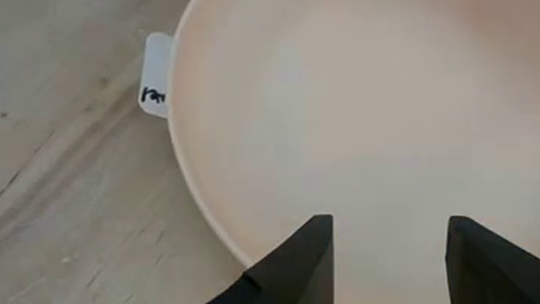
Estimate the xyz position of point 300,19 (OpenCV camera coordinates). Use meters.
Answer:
(0.015, -0.062, 0.229)

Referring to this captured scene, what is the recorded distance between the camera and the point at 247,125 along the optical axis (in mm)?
210

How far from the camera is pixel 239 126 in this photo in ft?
0.685

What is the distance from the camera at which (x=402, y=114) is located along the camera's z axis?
8.63 inches

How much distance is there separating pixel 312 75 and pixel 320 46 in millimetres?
16

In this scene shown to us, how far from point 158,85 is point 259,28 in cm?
5.2

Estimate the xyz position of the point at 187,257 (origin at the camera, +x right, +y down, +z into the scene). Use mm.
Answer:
(-32, 42, 201)

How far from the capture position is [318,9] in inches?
9.11

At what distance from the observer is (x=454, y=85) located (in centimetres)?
22.5

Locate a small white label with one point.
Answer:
(155, 96)

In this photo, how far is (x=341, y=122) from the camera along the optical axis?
0.216 metres

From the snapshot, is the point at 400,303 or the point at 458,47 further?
the point at 458,47

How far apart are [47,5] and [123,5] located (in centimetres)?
3.3

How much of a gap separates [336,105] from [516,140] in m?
0.086

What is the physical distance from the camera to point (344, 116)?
217mm

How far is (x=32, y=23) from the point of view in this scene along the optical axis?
233mm
